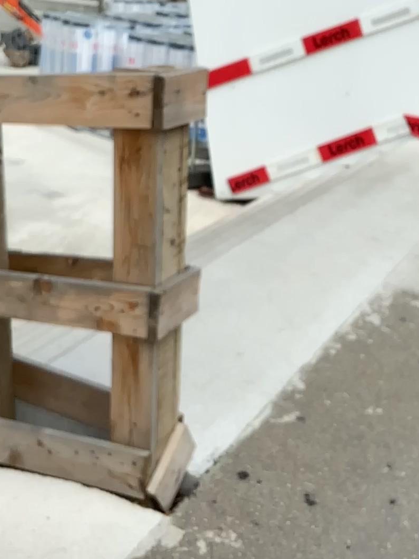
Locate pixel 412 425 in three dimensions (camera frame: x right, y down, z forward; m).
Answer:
(0.63, 0.45, 2.69)

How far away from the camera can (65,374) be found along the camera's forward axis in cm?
250

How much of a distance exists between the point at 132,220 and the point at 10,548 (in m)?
0.82

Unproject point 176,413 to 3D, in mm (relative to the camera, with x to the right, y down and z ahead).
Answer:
(-88, 352, 2299)

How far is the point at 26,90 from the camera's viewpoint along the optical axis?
2.00m

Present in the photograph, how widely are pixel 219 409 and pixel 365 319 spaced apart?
946 mm

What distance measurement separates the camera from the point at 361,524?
2246 mm

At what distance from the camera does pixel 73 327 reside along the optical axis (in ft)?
7.41

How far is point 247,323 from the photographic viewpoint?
128 inches

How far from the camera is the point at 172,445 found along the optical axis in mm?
2284

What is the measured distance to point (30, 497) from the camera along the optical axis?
89.9 inches

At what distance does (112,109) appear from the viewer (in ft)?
6.26

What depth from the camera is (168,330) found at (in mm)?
2128

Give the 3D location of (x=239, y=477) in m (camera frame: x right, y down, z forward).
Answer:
(0.08, 0.53, 2.38)
